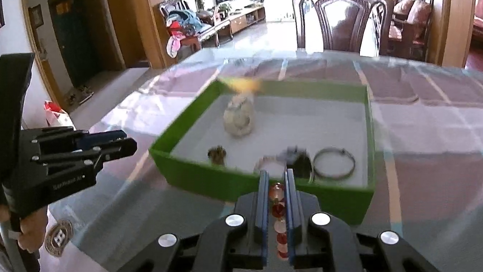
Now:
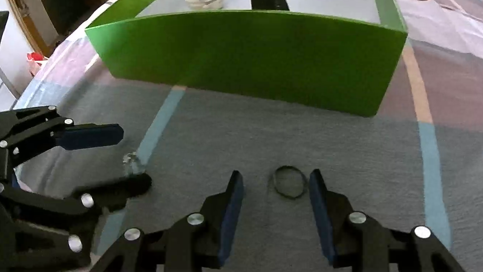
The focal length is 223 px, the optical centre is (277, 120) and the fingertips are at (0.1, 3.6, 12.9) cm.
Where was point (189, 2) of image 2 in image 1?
[227, 126]
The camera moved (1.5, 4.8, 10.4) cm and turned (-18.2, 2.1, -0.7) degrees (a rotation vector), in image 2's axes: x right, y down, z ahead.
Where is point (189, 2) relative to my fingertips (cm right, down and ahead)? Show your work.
Match in image 1: (227, 126)
Lens distortion: too large to triangulate
Estimated depth ≈ 23.5 cm
Right of the camera ≈ -11.0 cm
Down from the camera ≈ -14.8 cm
Offset = (right, down, depth) - fingertips = (-11.0, -14.8, 23.5) - (0.1, 3.6, 12.9) = (-11.1, -18.4, 10.6) cm
Between the fingers? no
